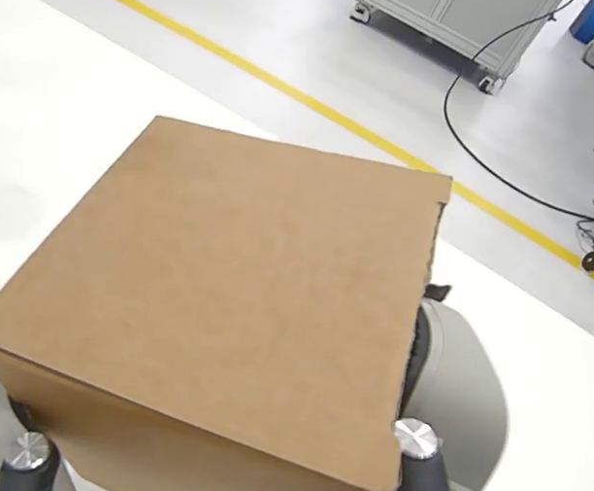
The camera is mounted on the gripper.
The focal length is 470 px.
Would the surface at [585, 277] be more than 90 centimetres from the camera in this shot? Yes
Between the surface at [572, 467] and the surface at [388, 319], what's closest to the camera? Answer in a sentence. Comparing how far the surface at [572, 467] and the surface at [388, 319] are from the camera, the nearer is the surface at [388, 319].
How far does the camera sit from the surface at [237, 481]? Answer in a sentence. From where the picture was taken, the surface at [237, 481] is about 7.7 centimetres away.
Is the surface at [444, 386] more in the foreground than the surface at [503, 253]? Yes
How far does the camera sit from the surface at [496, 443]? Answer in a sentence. The distance from the camera to the surface at [496, 443] comes out to 9.5 centimetres.
